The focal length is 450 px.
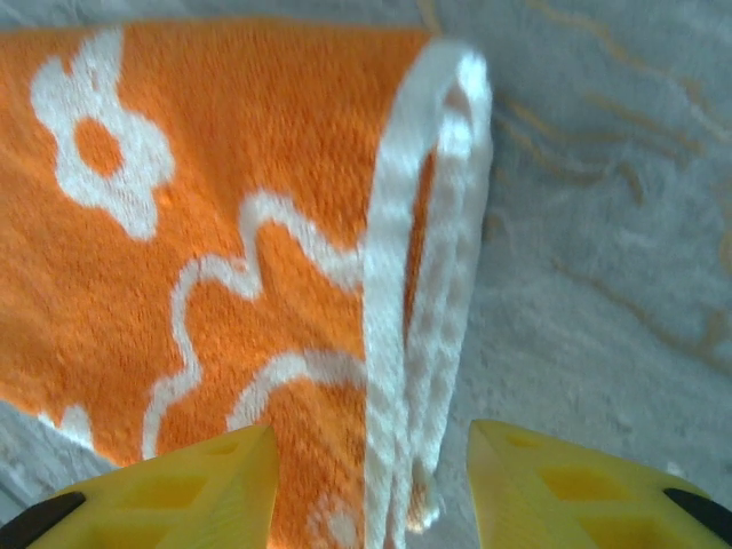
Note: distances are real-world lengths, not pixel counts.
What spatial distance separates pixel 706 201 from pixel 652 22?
1.27 inches

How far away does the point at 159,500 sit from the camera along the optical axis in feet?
0.24

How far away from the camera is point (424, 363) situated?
9.9 centimetres

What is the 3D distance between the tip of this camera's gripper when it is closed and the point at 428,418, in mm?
18

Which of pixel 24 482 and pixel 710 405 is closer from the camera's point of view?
pixel 710 405

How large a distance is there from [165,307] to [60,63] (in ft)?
0.21

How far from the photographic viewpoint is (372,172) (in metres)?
0.07

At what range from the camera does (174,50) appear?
8.9 centimetres

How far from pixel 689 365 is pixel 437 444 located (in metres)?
0.06

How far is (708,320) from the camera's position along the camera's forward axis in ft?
0.27

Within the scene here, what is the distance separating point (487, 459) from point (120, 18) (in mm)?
149

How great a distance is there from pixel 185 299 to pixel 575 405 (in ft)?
0.31

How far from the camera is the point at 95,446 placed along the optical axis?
0.458ft

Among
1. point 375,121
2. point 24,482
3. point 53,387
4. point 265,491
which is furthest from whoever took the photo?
point 24,482

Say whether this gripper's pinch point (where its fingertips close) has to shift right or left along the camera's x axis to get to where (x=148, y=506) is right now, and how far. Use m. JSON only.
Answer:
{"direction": "left", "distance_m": 0.036}

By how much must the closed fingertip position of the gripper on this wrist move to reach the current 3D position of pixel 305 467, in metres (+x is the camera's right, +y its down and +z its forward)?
(-0.016, 0.011, 0.015)

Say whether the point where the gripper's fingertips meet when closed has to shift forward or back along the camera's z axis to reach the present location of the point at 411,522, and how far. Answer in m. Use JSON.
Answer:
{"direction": "forward", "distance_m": 0.017}

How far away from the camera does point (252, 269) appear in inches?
3.85

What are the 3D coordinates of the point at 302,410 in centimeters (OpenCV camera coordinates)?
(-1.5, 3.2, 10.5)

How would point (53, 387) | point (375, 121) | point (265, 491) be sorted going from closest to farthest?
point (375, 121) < point (265, 491) < point (53, 387)

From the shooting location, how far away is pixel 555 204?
0.289 ft

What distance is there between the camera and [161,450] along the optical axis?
0.418ft

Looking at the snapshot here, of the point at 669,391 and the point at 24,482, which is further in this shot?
the point at 24,482

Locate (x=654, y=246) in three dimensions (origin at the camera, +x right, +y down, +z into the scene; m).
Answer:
(0.053, -0.005, 0.082)

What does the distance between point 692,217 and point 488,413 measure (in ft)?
0.19

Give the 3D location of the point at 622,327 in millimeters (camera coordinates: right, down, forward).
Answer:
(50, 10, 87)
